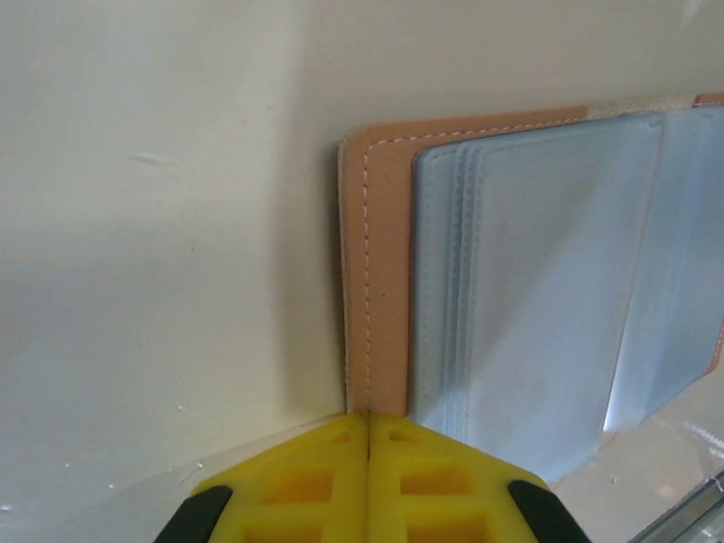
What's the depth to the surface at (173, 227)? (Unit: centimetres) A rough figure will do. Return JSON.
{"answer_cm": 6}
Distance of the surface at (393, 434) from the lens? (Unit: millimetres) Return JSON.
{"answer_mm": 81}
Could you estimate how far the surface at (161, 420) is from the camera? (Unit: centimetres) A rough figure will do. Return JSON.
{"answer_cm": 7}
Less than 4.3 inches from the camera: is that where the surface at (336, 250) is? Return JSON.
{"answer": true}
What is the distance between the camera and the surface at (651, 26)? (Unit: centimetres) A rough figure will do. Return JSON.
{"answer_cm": 10}
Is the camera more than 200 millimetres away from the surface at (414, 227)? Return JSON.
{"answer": false}
